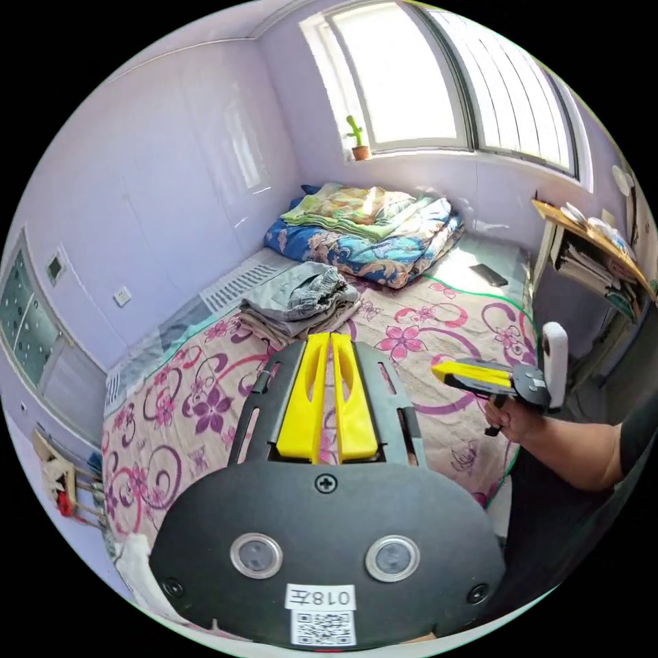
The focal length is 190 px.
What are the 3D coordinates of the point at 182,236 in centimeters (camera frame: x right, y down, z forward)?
(-114.6, -75.0, 111.1)

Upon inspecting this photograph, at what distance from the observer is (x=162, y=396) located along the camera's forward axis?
0.65 m

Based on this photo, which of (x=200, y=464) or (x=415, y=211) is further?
(x=415, y=211)

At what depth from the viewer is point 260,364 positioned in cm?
67.3

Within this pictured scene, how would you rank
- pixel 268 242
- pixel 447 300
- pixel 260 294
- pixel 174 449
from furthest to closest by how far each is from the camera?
1. pixel 268 242
2. pixel 260 294
3. pixel 447 300
4. pixel 174 449

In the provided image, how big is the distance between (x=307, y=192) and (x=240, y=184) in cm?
61.0

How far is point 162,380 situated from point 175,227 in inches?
44.71

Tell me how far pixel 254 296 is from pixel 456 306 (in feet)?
2.86

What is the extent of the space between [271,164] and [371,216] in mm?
1233

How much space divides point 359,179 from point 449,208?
0.78 meters

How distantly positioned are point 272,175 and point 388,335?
178.2 cm

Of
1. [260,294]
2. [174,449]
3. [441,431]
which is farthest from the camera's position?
[260,294]

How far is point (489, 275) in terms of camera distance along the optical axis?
0.72m

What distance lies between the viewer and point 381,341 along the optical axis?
2.072 ft

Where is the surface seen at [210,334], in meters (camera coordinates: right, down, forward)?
(-0.618, 0.004, 0.881)

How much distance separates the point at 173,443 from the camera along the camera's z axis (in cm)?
48.6

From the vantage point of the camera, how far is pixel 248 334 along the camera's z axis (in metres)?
0.80

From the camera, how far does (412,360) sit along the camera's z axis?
55.3 centimetres

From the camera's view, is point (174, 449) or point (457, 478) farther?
point (174, 449)

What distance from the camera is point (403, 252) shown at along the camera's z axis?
76.5 centimetres

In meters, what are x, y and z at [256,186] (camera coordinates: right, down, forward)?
(-0.652, -1.293, 1.329)

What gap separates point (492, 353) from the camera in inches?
18.90

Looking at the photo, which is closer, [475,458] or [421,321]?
[475,458]
